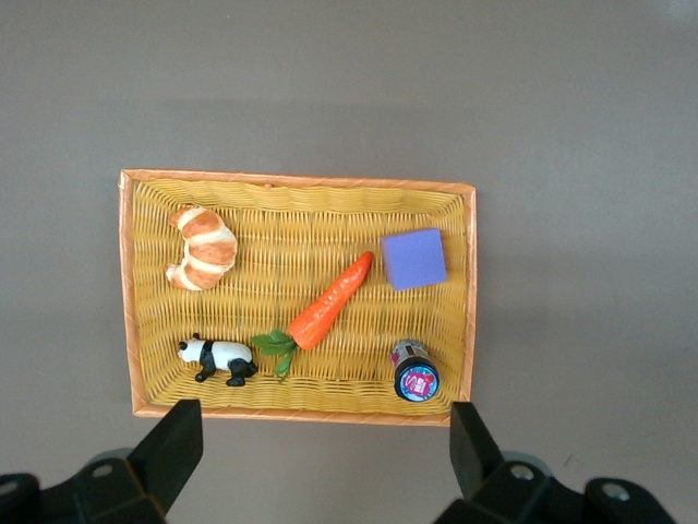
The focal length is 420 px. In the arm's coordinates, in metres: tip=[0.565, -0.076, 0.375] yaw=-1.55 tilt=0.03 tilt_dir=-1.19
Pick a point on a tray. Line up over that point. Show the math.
Tray: at (295, 179)
Where the gripper would land: (337, 296)
Offset right in the picture ≈ -0.042 m
Offset up in the picture ≈ 0.135 m
Picture right, in the arm's axes = (cos(yaw), sin(yaw)) = (cos(-1.55), sin(-1.55)) = (0.021, -1.000)
Picture up, in the arm's axes = (-sin(yaw), cos(yaw)) = (1.000, 0.021)
Move = offset right * picture right + offset up * picture up = -0.042 * (0.021, -1.000) + 0.135 * (1.000, 0.021) = (0.134, 0.045) m
New position = tip + move = (0.565, -0.076) + (0.134, 0.045) = (0.699, -0.031) m
Length of the move = sqrt(0.134^2 + 0.045^2) = 0.141 m
Already lined up (within 0.02 m)? 0.141 >= 0.02, so no
